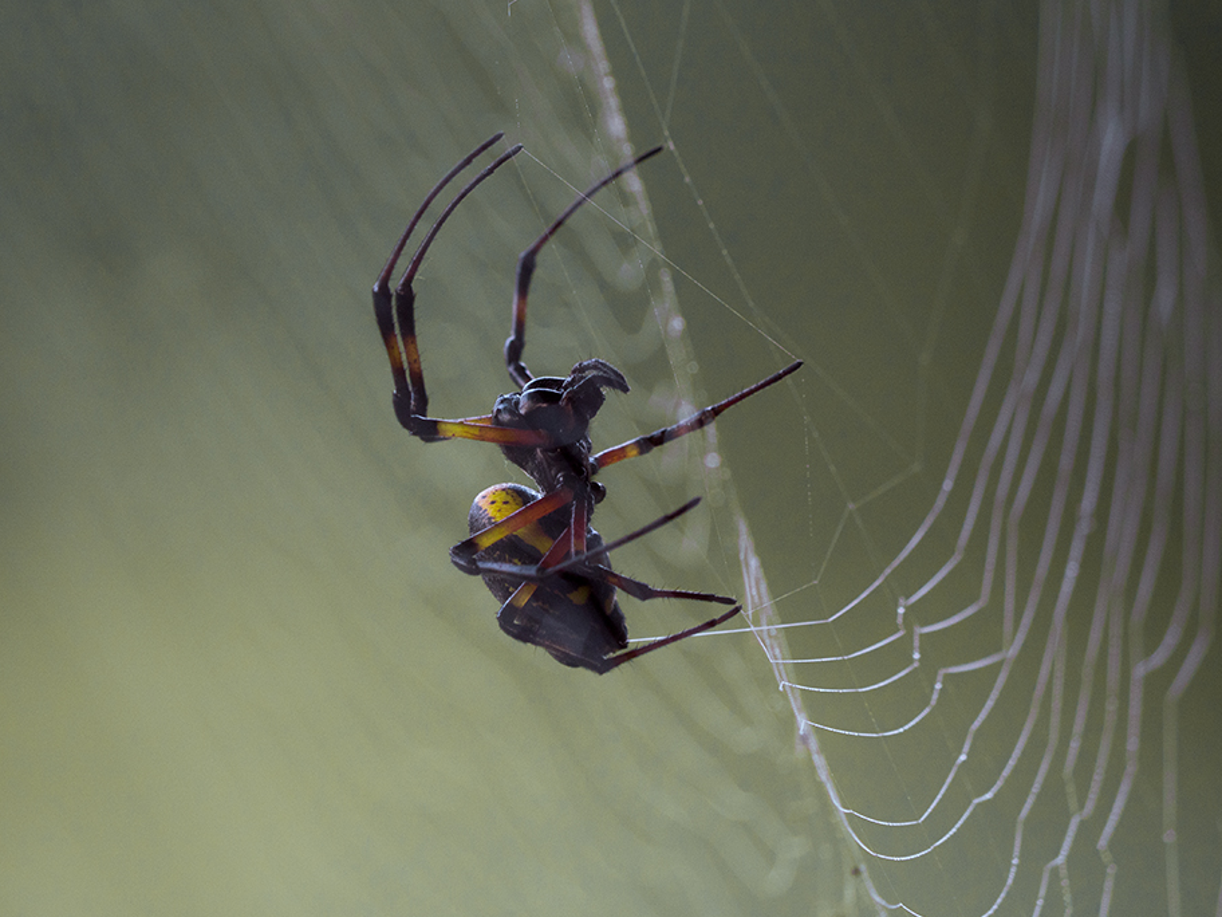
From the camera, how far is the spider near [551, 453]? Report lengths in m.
Roughly 0.06 metres.
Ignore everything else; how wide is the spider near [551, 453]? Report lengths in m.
Roughly 0.02 metres.
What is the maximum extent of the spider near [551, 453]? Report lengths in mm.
Roughly 29 millimetres.
